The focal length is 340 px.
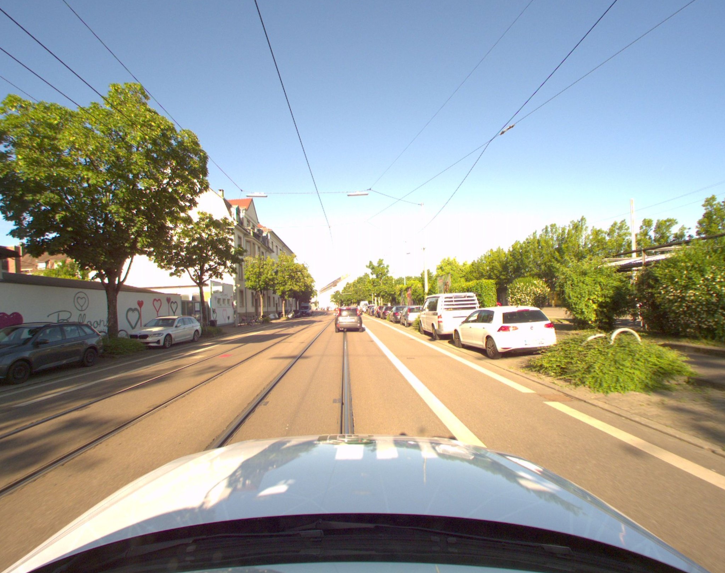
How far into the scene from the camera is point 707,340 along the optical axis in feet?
28.3

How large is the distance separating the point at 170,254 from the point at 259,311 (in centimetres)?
2712

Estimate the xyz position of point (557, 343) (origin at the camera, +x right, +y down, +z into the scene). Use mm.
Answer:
(4204, 1241, 7737)

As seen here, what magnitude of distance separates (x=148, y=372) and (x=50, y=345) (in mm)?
3323

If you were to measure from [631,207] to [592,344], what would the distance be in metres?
15.2

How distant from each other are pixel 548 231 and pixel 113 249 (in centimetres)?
4763

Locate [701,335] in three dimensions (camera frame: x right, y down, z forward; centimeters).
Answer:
(814, 119, 884)

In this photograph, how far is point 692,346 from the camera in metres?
8.34

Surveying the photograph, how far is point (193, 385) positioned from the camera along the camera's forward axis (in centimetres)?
687

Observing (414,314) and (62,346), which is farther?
(414,314)

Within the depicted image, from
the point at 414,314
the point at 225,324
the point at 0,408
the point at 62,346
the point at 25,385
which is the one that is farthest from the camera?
the point at 225,324

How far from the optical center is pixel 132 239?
1300 centimetres

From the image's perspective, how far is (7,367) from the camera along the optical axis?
25.8ft

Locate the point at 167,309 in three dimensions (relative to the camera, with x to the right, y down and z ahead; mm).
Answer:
(-13335, 1521, 22481)

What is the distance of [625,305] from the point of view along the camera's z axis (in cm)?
1125

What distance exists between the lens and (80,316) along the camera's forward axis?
14.7 metres

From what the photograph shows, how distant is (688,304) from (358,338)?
1108 centimetres

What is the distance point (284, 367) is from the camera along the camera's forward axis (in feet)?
28.6

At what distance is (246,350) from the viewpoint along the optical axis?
12.5 m

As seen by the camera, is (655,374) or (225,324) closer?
(655,374)

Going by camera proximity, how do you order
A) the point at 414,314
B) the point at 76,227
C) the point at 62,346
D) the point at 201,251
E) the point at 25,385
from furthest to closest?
1. the point at 414,314
2. the point at 201,251
3. the point at 76,227
4. the point at 62,346
5. the point at 25,385

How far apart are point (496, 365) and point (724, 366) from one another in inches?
160

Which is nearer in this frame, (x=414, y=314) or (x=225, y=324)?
(x=414, y=314)
